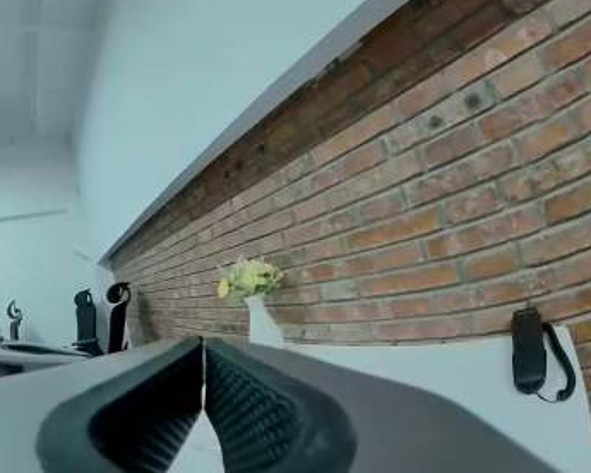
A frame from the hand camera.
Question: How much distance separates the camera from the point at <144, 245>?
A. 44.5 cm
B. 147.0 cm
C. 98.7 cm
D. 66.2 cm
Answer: B

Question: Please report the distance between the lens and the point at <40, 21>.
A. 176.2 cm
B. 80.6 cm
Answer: B

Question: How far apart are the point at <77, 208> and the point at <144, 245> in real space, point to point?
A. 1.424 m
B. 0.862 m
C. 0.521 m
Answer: A

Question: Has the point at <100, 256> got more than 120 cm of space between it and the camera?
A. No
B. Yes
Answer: B

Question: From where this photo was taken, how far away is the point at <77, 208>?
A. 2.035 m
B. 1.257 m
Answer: A

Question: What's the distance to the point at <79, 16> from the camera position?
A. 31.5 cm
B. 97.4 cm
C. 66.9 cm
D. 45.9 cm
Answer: B

